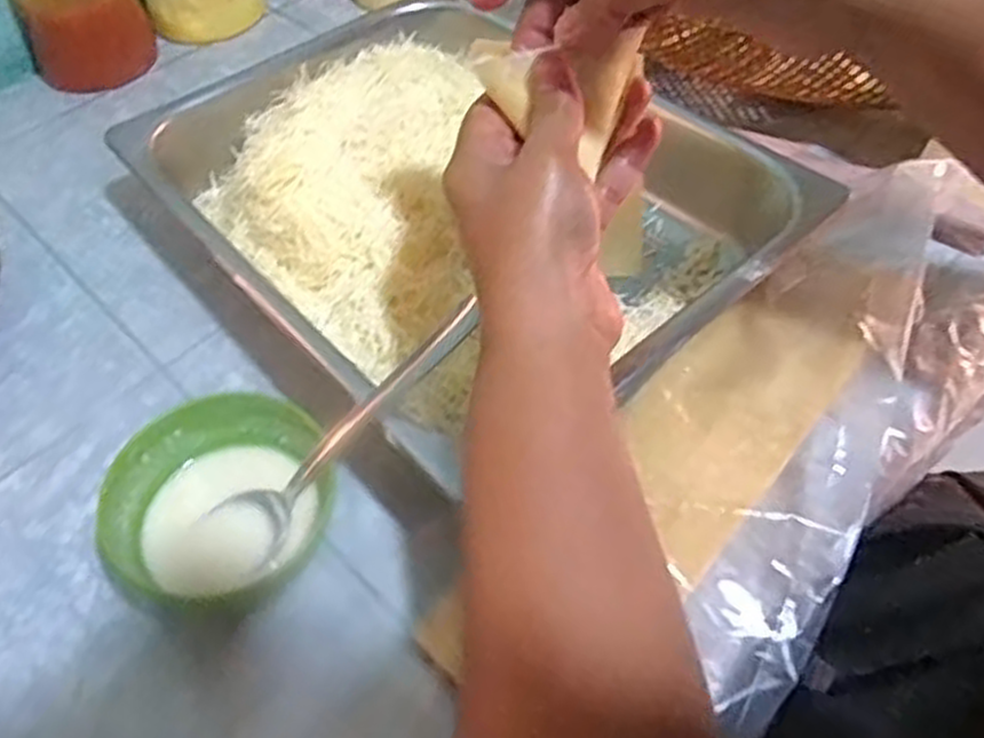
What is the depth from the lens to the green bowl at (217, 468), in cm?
36.2
